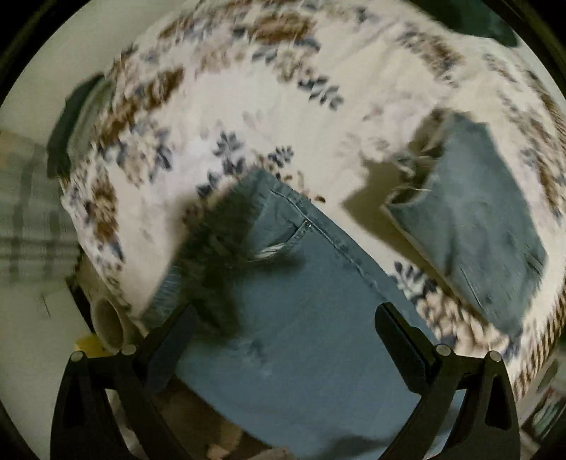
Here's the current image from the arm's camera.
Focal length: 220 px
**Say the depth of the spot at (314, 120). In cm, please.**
Around 21.1 cm.

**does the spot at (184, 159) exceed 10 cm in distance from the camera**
Yes.

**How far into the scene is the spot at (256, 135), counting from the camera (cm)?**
Around 22.3 cm.

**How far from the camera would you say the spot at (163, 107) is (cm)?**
Around 24.0 cm.

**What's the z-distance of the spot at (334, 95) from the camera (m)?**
Around 0.202 m.

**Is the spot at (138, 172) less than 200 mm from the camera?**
No.

